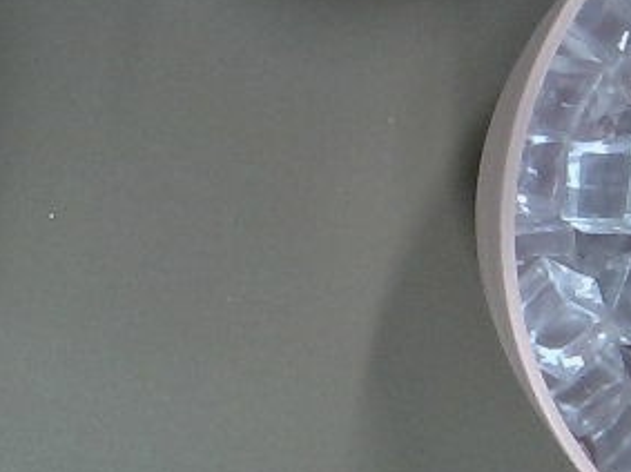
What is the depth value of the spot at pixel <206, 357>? 13.5 inches
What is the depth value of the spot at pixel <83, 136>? 13.0 inches
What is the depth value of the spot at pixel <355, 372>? 13.9 inches
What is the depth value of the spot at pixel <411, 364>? 14.0 inches
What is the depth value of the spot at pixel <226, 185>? 13.4 inches
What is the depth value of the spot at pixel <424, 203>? 13.9 inches
